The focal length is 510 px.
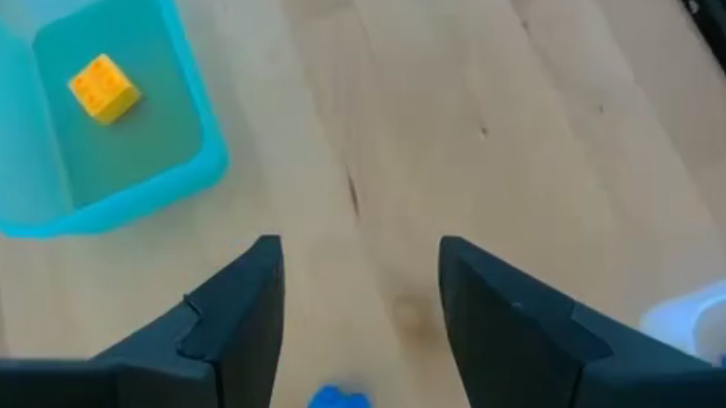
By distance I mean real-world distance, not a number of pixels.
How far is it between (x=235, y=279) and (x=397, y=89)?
0.875 ft

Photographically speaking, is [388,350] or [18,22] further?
[18,22]

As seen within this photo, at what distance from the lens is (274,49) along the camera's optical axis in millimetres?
341

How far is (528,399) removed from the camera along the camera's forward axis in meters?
0.07

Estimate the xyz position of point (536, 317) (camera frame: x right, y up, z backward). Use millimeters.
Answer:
(24, -15, -73)

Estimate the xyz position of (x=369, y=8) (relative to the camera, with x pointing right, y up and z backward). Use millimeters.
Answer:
(4, 134, -345)

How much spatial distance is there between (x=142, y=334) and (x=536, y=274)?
0.891 feet

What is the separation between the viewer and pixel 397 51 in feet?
1.10

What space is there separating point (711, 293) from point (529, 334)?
0.28 metres

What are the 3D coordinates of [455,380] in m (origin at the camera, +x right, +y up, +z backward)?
(0.051, -0.097, -0.294)

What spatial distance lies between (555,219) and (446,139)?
79mm

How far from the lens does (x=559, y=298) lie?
0.08 metres

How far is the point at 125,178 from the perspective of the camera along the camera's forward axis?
0.33 meters

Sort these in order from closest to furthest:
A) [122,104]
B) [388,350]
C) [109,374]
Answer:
[109,374] → [388,350] → [122,104]

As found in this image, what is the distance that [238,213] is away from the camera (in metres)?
0.32

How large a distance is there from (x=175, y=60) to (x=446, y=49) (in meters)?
0.19

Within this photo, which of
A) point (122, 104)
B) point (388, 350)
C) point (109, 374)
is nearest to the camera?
point (109, 374)

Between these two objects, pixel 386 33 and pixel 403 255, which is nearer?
pixel 403 255

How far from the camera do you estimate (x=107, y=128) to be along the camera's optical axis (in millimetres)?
333

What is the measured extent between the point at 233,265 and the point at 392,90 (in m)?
0.26

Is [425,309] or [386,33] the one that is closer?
[425,309]

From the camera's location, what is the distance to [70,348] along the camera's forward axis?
305mm

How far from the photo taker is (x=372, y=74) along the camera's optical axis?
33.4cm
